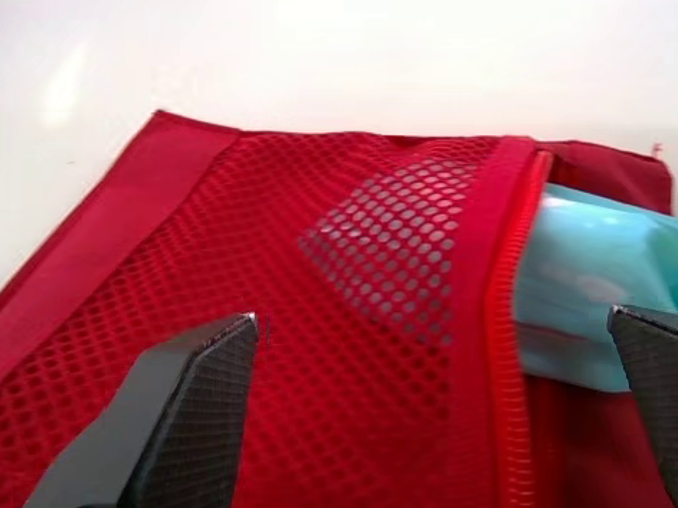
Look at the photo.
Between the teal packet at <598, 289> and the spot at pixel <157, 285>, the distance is 118 mm.
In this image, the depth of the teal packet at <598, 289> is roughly 117 mm.
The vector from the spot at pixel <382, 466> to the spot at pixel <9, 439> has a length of 86 mm.
